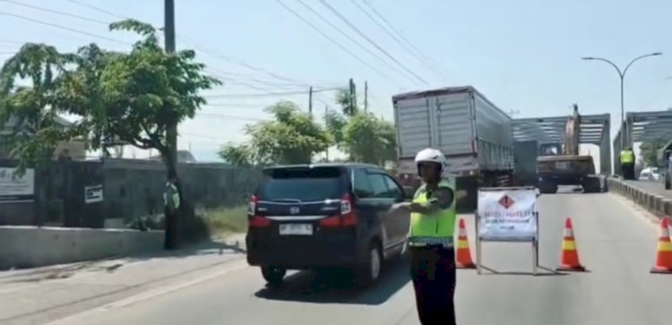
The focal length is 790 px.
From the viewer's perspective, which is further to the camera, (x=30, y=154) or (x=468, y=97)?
(x=468, y=97)

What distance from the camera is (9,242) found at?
13.9m

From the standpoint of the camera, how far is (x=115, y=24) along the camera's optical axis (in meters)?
17.2

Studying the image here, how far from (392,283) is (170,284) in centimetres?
328

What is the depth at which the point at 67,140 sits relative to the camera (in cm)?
1650

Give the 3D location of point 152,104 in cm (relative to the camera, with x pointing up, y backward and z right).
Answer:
(116, -1572, -365)

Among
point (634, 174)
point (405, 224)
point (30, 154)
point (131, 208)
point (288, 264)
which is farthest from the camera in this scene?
point (634, 174)

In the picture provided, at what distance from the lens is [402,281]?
1088 cm

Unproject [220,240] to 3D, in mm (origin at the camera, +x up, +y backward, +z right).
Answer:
(-1732, -17516, -2559)

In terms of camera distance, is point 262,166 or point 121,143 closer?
point 121,143

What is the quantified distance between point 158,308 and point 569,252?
235 inches

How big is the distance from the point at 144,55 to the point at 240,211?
633 centimetres

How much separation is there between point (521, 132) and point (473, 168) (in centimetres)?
2626

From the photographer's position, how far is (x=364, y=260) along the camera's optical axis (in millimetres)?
10047

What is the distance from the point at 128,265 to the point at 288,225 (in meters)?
4.57

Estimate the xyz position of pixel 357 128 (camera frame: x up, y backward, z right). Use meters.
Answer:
(1.65, -38.16, 1.02)

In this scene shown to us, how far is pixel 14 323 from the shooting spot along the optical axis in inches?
340

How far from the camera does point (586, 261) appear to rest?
489 inches

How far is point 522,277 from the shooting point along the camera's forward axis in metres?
11.0

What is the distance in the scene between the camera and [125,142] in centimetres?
1714

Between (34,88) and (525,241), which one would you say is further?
(34,88)

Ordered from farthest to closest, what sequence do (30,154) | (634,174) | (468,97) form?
(634,174) > (468,97) > (30,154)

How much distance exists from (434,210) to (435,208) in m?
0.02
